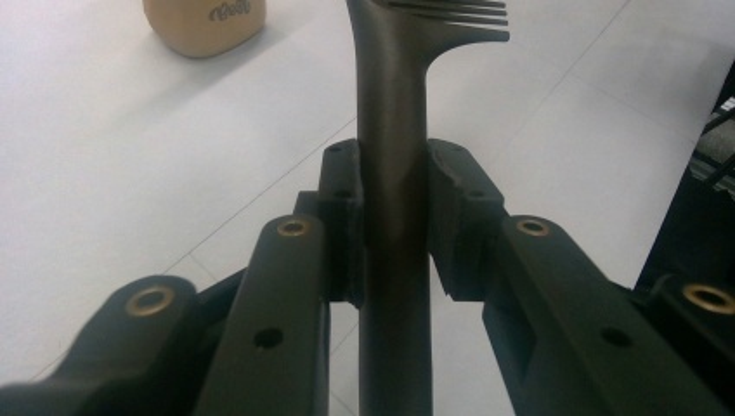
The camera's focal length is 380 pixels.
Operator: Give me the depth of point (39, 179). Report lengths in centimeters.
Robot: Roughly 21.6 cm.
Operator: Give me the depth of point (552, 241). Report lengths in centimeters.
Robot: Roughly 7.5 cm.
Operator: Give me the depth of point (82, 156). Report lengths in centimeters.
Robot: Roughly 22.6 cm.
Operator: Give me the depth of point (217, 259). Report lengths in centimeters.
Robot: Roughly 20.3 cm.
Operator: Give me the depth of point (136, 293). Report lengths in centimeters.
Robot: Roughly 6.3 cm.
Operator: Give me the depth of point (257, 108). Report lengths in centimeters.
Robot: Roughly 25.9 cm.
